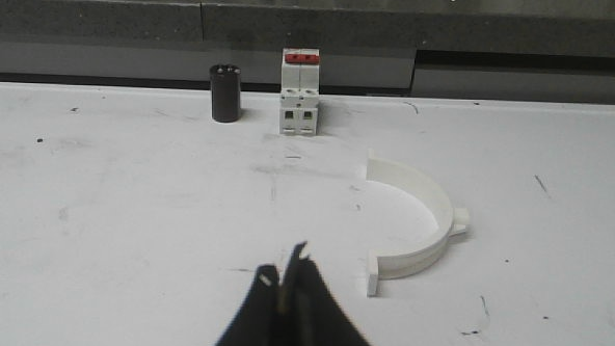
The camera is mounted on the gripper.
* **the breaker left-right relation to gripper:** Right.
